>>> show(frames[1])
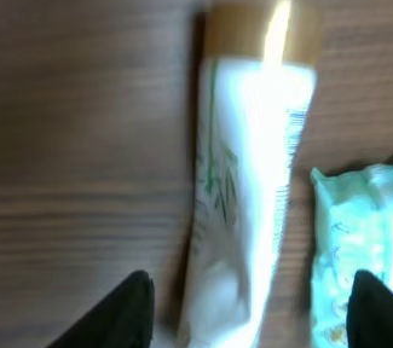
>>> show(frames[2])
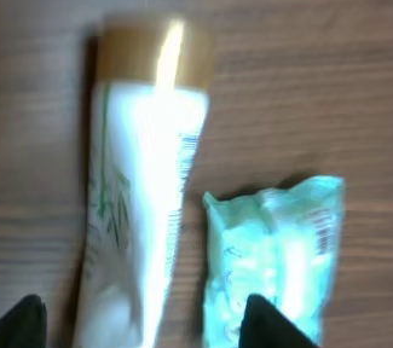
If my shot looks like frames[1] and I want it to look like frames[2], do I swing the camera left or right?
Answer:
Right
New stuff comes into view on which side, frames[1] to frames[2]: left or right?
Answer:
Right
